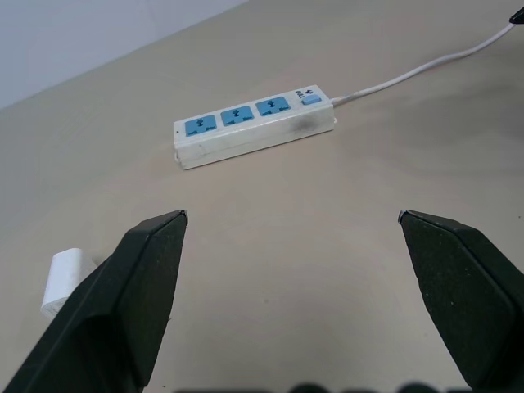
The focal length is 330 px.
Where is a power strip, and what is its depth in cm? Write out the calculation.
Position in the image: (242, 128)
Opposite edges: (174, 147), (332, 104)
Apparent size = sqrt((332 - 174)**2 + (147 - 104)**2) = 164 px
True size ~ 16.1 cm
Depth = focal length * true size / apparent size = 330 * 16.1 / 164 = 32.4 cm
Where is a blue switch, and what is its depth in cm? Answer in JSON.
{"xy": [313, 98], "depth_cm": 33.0}
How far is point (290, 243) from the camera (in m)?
0.242
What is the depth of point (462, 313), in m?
0.072
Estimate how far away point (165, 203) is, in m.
0.293
